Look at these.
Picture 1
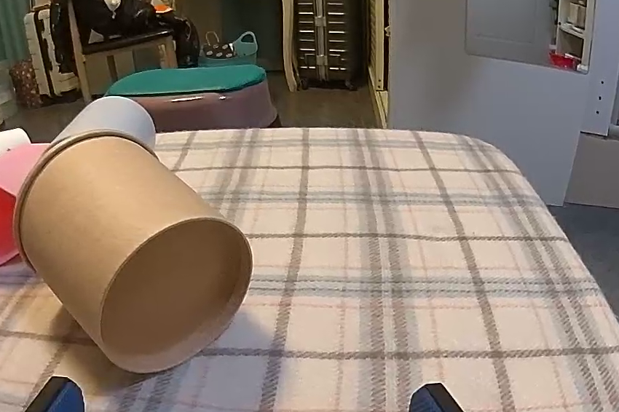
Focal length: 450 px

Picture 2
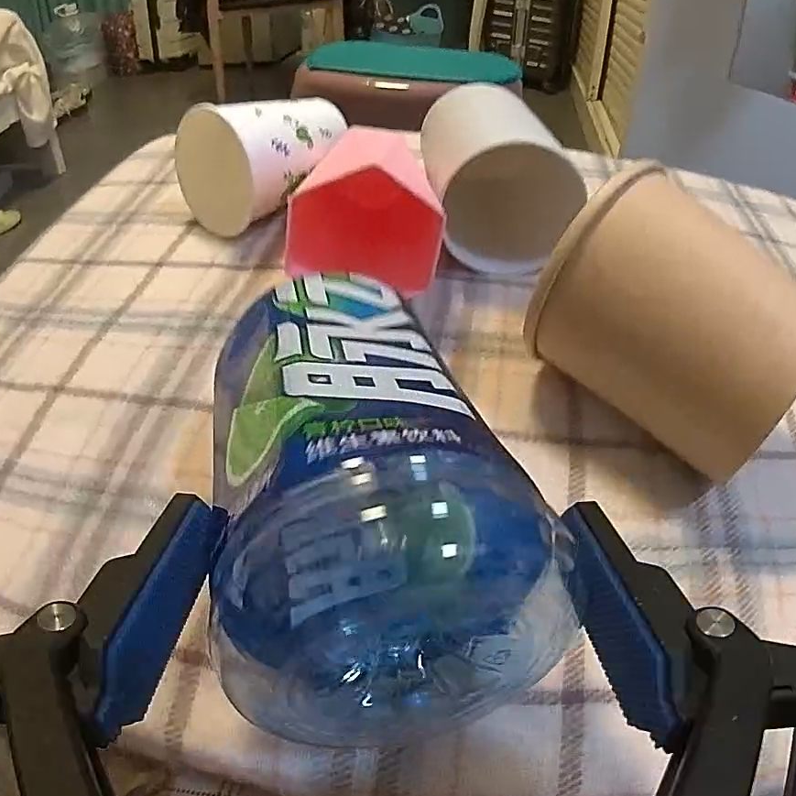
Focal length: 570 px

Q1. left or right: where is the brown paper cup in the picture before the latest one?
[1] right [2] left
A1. 2

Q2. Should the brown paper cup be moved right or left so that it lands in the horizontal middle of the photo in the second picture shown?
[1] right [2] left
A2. 2

